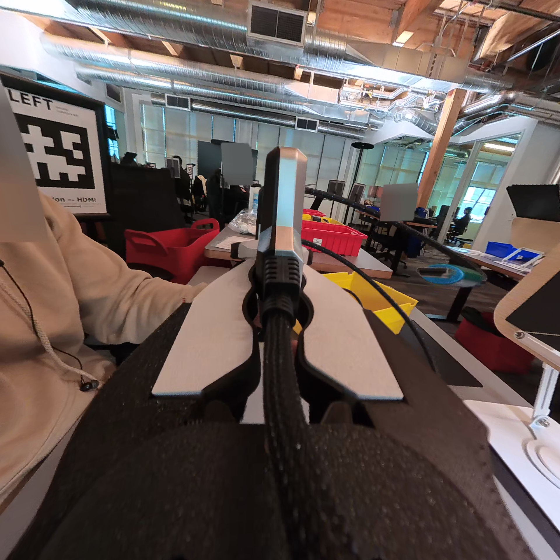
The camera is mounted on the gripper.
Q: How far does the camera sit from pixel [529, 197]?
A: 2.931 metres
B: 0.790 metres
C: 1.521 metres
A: C
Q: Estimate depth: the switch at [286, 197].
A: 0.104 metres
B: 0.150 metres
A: A
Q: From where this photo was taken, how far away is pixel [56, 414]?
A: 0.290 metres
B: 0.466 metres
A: A
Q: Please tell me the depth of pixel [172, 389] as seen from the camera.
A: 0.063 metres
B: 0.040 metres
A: A
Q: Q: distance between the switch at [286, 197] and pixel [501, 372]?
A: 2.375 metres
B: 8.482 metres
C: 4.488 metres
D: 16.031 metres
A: A
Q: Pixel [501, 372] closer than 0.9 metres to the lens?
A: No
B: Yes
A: A
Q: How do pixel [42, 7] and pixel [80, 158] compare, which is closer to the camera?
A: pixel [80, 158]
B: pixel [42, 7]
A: A
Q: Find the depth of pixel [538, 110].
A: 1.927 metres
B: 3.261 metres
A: B
